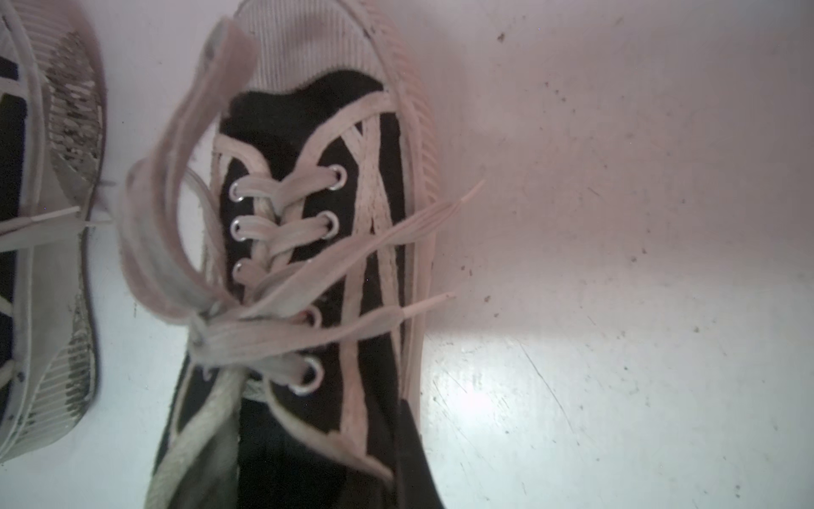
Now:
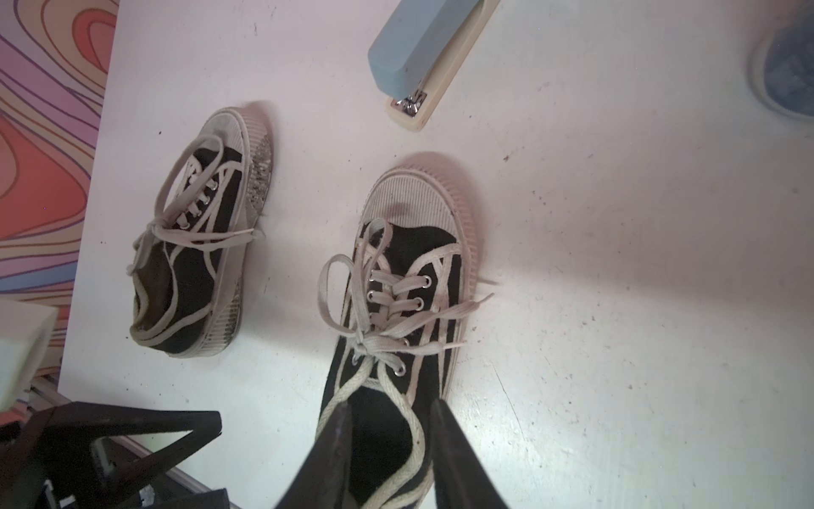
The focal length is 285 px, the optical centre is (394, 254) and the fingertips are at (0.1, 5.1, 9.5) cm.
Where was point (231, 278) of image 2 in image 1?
[56, 303]
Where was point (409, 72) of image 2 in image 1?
out of view
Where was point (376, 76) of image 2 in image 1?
out of view
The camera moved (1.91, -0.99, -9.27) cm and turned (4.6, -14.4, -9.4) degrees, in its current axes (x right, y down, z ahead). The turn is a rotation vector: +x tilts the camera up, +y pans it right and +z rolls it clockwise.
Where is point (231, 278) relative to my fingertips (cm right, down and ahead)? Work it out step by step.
In image 1: (56, 303)
Lens distortion: small
With the camera's turn undone = (56, 303) rotated by (-4.6, 14.4, 9.4) degrees = (185, 274)
Disparity in x = 185 - 231 = -46 px
Pixels from centre = 185 - 394 = -209 px
Depth = (focal length * move right - pixels from centre * move ahead) / disparity = (285 * 1.91 - (-209) * (-9.27)) / (-46) = (544.35 - 1937.43) / (-46) = -1393.08 / (-46) = 30.3 cm
Right of the camera ≈ -17.2 cm
Down from the camera ≈ 2.3 cm
From the fingertips = (right, down, depth) - fingertips = (-17.2, 2.3, 30.3) - (0.1, 5.1, 9.5) = (-17.3, -2.8, 20.8) cm
Between the fingers? no
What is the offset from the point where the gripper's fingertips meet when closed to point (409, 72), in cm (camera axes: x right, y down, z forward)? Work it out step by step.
In image 1: out of view, so can't triangulate
Depth ≈ 20.6 cm
Right of the camera ≈ 1.1 cm
Down from the camera ≈ -12.3 cm
From the fingertips = (right, down, depth) - fingertips = (1.1, -12.3, 20.6) - (0.1, 5.1, 9.5) = (1.0, -17.4, 11.1) cm
Between the fingers? no
